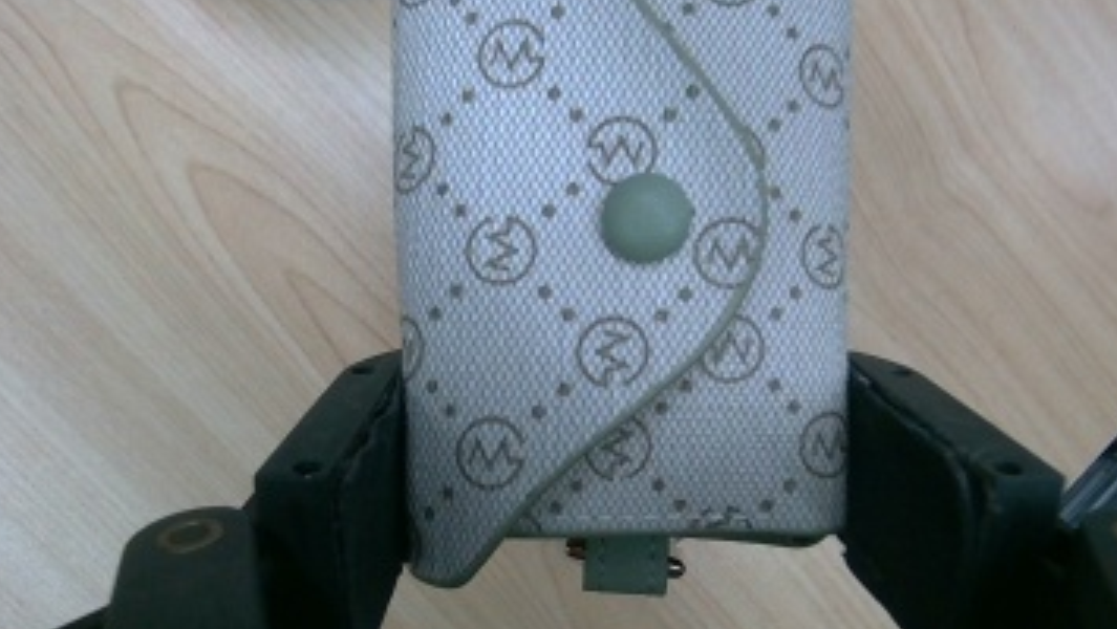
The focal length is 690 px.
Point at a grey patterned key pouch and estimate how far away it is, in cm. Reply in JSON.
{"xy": [624, 102], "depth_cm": 8.0}
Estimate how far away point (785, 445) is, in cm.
8.4
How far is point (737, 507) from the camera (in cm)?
8.4
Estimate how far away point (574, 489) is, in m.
0.08
